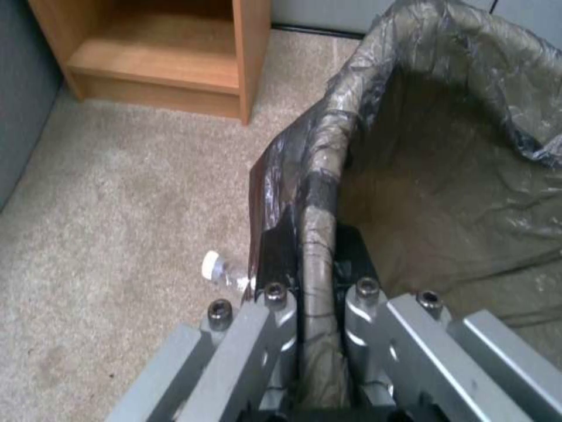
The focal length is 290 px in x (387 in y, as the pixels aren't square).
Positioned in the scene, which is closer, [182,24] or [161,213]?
[161,213]

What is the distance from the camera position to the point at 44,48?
0.56m

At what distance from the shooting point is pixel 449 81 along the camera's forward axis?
0.16 metres

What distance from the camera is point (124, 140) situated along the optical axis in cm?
55.9

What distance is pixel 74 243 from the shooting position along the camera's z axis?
459 mm

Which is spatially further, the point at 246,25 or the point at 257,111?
the point at 257,111

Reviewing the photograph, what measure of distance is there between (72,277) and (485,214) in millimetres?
519

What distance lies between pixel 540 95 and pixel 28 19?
732mm

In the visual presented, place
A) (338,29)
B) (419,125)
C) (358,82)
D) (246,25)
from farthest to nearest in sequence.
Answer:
(338,29) → (246,25) → (419,125) → (358,82)

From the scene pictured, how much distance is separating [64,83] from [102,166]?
23.5 cm

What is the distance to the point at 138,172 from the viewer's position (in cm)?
52.5

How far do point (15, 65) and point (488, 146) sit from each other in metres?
0.68

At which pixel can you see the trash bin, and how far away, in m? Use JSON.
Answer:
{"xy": [445, 176], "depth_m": 0.192}

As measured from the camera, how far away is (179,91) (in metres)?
0.58

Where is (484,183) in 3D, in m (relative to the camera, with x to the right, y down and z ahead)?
(0.131, -0.014, 0.187)

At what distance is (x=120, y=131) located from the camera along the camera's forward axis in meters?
0.57

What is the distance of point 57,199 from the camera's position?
49.5cm

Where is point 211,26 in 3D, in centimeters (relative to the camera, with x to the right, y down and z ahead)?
(-15.9, -31.2, 64.4)
